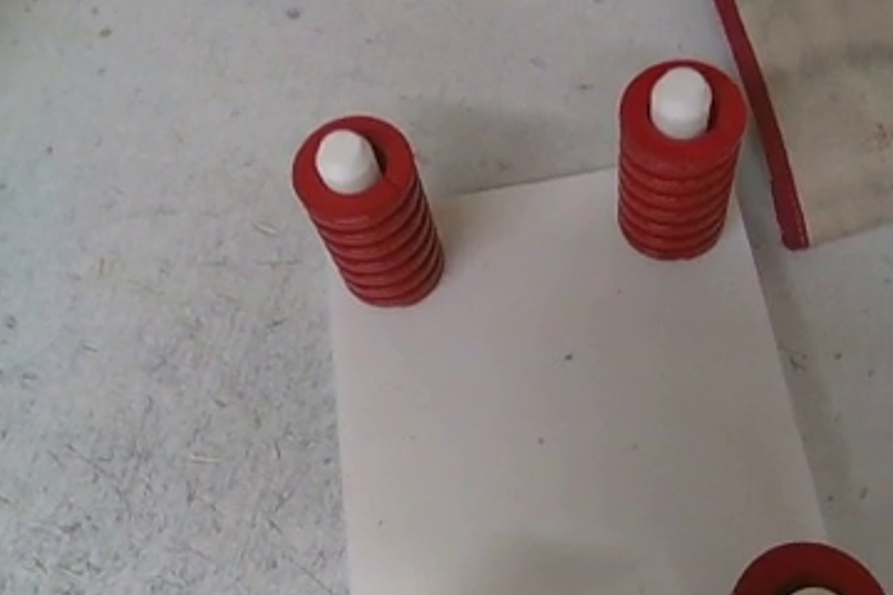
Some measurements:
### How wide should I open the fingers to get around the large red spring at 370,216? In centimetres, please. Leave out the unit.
2.7

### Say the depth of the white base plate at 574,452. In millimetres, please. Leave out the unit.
253

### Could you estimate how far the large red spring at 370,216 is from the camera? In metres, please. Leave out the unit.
0.231

